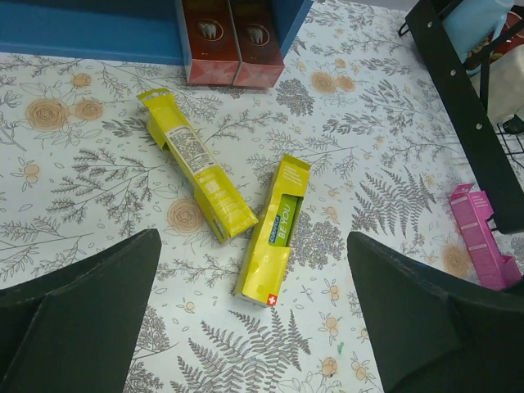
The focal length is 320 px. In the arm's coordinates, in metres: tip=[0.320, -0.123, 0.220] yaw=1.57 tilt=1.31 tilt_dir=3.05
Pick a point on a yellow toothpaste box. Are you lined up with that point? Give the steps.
Yellow toothpaste box: at (223, 205)
Spot straight below the gripper: (191, 292)
Error right in the picture ≈ 0.019 m
Error up in the picture ≈ 0.080 m
Picture right, in the arm's axes = (cos(yaw), sin(yaw)) = (cos(1.57), sin(1.57)) = (0.001, 1.000)
Picture up, in the arm's axes = (-sin(yaw), cos(yaw)) = (-1.000, 0.001)
Move = error right · picture right + error up · picture up = 0.019 · (0.001, 1.000) + 0.080 · (-1.000, 0.001) = (-0.080, 0.019) m
Target = tip + move = (0.320, -0.123) + (-0.080, 0.019) = (0.240, -0.104) m
Distance to move = √((-0.080)² + 0.019²) = 0.082 m
Lined up (within 0.02 m)? 0.082 ≥ 0.02, so no
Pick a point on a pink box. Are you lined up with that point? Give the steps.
Pink box: at (497, 269)
Spot straight below the gripper: (191, 292)
Error right in the picture ≈ 0.393 m
Error up in the picture ≈ 0.043 m
Picture right, in the arm's axes = (cos(yaw), sin(yaw)) = (cos(1.57), sin(1.57)) = (0.001, 1.000)
Picture up, in the arm's axes = (-sin(yaw), cos(yaw)) = (-1.000, 0.001)
Move = error right · picture right + error up · picture up = 0.393 · (0.001, 1.000) + 0.043 · (-1.000, 0.001) = (-0.043, 0.393) m
Target = tip + move = (0.320, -0.123) + (-0.043, 0.393) = (0.277, 0.270) m
Distance to move = √((-0.043)² + 0.393²) = 0.395 m
Lined up (within 0.02 m)? 0.395 ≥ 0.02, so no
